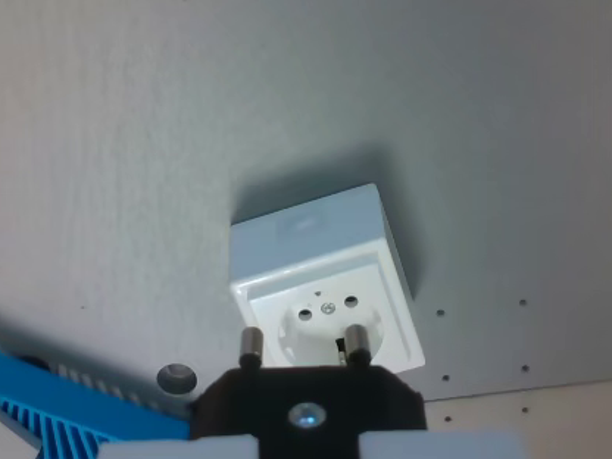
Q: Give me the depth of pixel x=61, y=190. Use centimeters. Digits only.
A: 37
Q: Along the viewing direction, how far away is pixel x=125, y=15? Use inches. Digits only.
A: 13
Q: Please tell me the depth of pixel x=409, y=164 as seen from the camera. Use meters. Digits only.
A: 0.37
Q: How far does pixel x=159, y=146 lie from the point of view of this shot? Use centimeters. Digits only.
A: 36
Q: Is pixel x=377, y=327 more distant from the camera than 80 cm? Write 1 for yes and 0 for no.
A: 0
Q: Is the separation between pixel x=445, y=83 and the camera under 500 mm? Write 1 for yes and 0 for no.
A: 1
